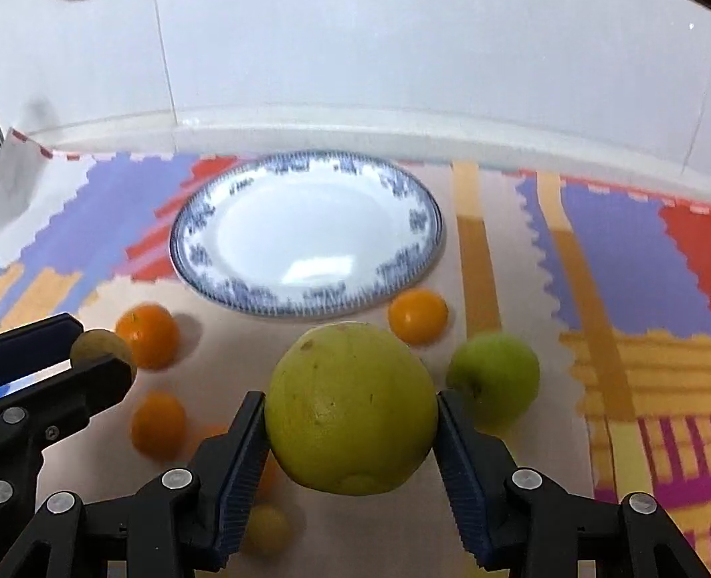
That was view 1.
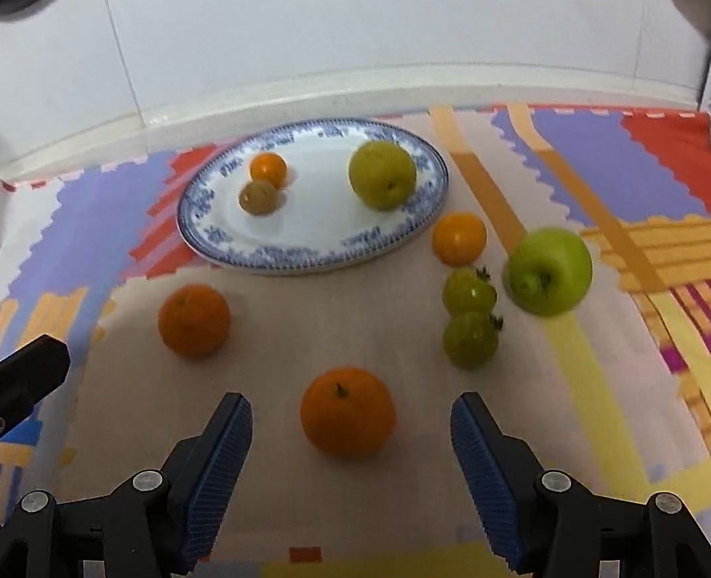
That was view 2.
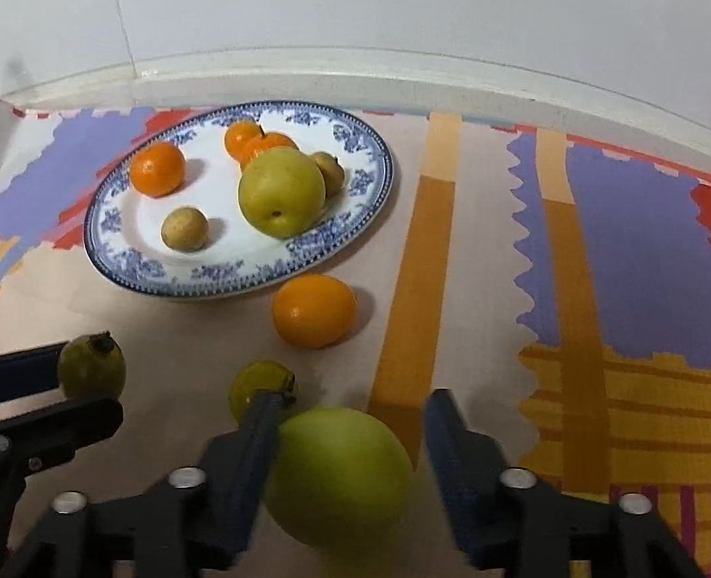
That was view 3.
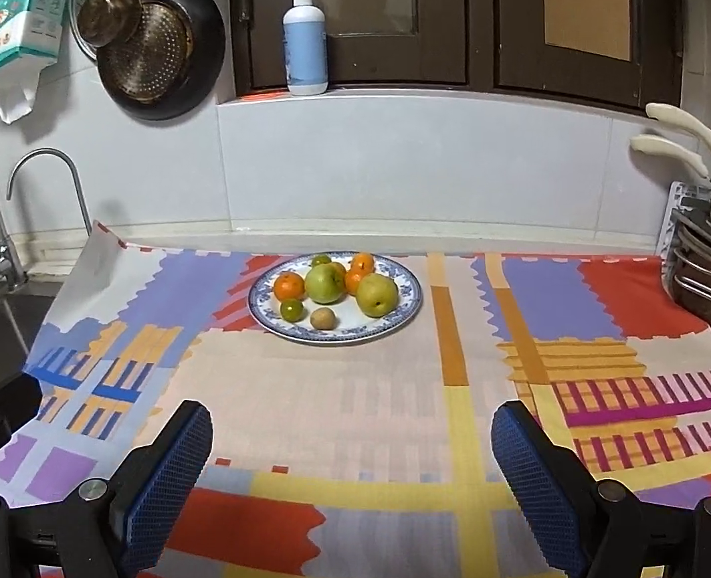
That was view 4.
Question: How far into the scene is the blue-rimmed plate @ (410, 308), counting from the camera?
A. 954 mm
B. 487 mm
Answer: B

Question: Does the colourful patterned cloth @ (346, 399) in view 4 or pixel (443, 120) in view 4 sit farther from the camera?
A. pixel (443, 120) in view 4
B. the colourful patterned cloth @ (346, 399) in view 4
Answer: A

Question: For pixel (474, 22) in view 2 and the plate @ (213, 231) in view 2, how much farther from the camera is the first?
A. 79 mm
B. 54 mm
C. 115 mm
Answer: B

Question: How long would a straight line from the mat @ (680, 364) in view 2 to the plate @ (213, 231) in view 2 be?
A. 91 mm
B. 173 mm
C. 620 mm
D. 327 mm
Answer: D

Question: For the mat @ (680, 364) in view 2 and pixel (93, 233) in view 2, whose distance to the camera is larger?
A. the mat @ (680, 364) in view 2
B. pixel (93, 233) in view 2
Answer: B

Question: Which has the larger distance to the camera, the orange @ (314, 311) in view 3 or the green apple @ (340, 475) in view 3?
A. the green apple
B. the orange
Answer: B

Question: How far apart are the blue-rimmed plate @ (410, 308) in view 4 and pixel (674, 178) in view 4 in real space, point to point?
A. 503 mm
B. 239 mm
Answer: A

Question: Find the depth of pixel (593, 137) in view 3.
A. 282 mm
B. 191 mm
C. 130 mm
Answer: A

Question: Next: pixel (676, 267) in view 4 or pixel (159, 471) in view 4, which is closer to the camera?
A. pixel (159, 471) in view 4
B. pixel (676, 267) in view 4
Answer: A

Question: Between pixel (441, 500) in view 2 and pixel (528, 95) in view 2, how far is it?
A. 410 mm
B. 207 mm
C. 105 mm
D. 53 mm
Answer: A

